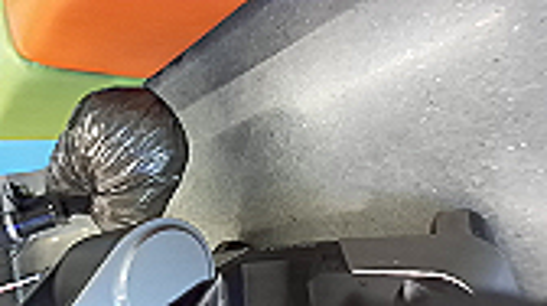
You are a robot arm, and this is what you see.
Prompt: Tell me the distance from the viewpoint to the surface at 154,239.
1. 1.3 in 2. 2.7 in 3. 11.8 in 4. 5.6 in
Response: 3. 11.8 in

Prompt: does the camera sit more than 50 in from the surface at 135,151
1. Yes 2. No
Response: 2. No

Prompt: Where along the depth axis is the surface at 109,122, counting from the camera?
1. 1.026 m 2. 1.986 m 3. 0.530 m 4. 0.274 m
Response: 3. 0.530 m

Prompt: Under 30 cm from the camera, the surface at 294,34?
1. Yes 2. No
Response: 2. No

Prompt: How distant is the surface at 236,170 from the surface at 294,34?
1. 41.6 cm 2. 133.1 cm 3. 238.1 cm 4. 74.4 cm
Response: 1. 41.6 cm

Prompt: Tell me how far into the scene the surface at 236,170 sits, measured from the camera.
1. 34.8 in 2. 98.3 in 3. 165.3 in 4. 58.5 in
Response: 1. 34.8 in

